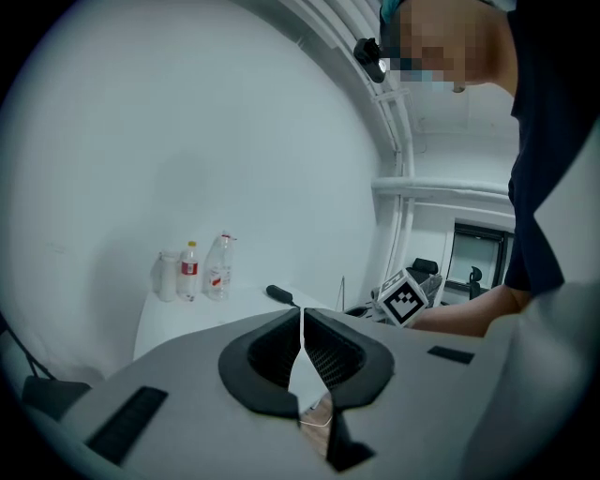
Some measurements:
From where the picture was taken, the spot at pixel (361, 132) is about 147 cm away.
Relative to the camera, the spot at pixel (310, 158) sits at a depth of 95 cm.
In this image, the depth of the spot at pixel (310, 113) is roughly 87 cm.
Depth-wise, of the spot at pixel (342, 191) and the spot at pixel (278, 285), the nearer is the spot at pixel (278, 285).
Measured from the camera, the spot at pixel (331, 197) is 118 cm away.
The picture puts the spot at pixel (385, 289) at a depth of 23 cm.
